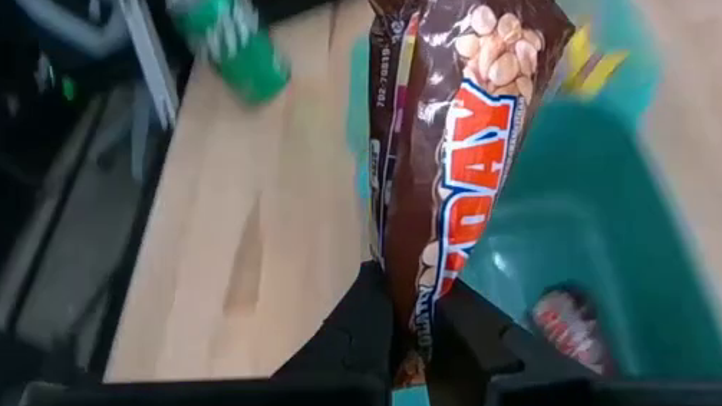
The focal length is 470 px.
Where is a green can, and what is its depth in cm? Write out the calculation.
Position in the image: (214, 16)
Edge pixels: (195, 53), (256, 15)
Apparent span = √((256 − 195)² + (53 − 15)²) = 72 px
Actual span ≈ 6.4 cm
Depth = focal length × actual span / apparent span = 470 × 6.4 / 72 = 41.8 cm
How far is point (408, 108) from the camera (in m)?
0.07
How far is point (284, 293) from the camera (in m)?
0.34
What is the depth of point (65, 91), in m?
0.64
